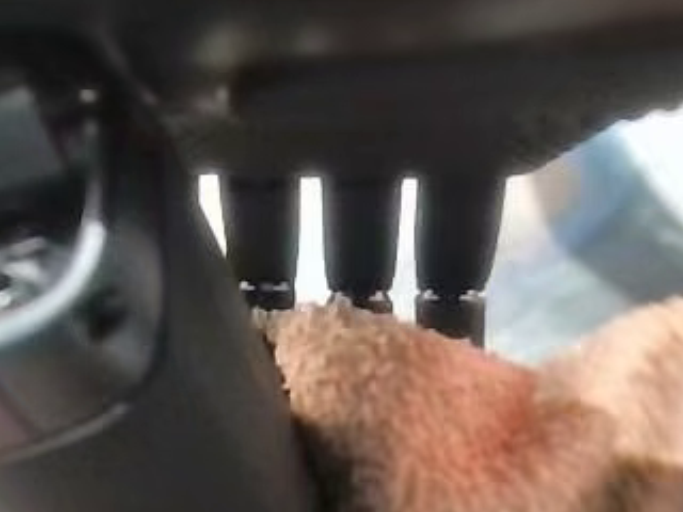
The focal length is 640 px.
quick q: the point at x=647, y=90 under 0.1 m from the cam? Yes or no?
Yes.
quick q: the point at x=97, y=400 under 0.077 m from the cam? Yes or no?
Yes.
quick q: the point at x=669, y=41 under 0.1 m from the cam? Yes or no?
Yes.
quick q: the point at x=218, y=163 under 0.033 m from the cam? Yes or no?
No.
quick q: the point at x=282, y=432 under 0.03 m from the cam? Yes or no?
No.
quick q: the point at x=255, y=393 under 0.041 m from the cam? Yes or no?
No.
